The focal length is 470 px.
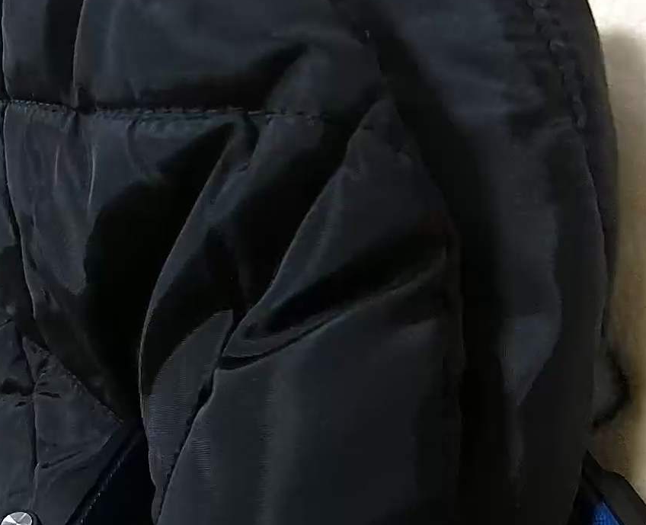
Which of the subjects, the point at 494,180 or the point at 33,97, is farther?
the point at 33,97

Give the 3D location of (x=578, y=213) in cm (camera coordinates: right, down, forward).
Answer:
(3.8, -0.8, 6.4)

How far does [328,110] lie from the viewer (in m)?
0.068

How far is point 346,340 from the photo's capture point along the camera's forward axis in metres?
0.062

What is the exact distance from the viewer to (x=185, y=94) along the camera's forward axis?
0.240 feet

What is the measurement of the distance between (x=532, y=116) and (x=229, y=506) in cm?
7.5

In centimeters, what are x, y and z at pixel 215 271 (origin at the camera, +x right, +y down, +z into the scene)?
(-1.7, 0.1, 7.5)

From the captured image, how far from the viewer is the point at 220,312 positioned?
7.8cm

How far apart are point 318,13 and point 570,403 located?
7.3cm

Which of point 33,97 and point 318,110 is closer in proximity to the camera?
point 318,110

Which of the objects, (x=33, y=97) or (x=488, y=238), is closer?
(x=488, y=238)

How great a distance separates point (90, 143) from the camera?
0.274 ft

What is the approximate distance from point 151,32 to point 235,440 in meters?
0.069

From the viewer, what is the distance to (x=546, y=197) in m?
0.065

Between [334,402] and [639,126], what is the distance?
0.092 metres

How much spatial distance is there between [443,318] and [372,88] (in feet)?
0.118

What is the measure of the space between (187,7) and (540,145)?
62 millimetres

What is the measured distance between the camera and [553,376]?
6.3cm

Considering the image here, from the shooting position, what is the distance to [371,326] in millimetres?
62

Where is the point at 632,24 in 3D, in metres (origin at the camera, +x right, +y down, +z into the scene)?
(0.080, -0.065, 0.093)

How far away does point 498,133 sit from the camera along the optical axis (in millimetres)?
68
